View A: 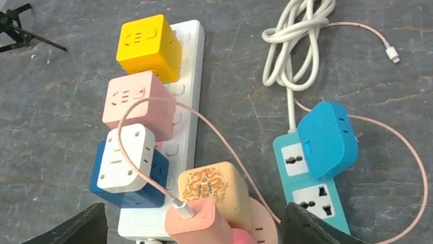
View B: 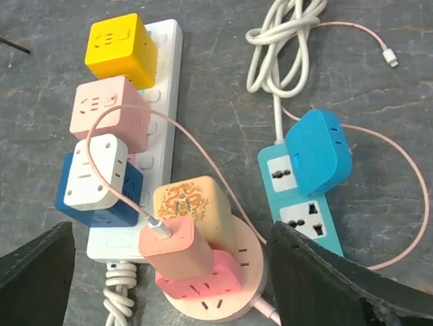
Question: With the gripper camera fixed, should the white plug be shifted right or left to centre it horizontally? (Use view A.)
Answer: right

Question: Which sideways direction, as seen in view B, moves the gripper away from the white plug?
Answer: right

